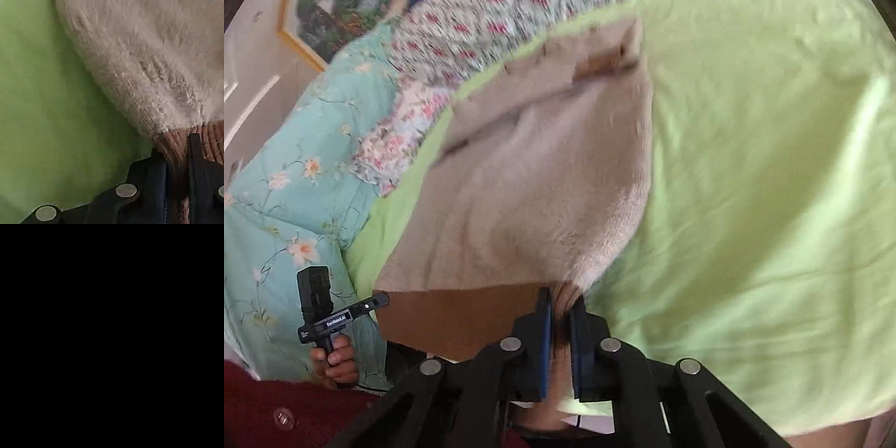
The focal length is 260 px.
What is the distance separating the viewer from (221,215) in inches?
2.78

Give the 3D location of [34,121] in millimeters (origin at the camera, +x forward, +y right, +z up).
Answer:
(125, -38, -6)

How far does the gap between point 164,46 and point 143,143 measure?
0.204 ft

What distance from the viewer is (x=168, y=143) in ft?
0.382

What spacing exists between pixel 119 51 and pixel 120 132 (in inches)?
1.77

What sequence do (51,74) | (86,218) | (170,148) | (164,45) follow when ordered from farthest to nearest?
(164,45)
(51,74)
(170,148)
(86,218)

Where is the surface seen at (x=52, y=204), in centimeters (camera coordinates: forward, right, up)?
(11.5, -2.9, -4.2)

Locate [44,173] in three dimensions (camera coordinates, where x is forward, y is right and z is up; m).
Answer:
(0.118, -0.032, -0.029)

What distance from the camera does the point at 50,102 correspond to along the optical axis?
131 millimetres

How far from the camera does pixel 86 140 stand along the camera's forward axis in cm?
12.9

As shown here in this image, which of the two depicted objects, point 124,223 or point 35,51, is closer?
point 124,223

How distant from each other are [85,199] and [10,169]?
3.8 cm

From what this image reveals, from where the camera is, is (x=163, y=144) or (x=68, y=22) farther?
(x=68, y=22)

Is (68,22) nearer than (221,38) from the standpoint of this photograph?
Yes

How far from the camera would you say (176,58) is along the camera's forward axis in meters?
0.154

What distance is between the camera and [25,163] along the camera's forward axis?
0.117 metres

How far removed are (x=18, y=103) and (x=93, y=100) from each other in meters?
0.039

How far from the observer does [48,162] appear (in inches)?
4.75

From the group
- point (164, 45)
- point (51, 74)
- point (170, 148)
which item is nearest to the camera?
point (170, 148)

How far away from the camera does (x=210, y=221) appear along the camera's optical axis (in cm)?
7.0

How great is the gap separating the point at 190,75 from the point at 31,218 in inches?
4.65

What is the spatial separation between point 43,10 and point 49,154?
8.6 cm

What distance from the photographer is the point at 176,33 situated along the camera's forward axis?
0.540ft
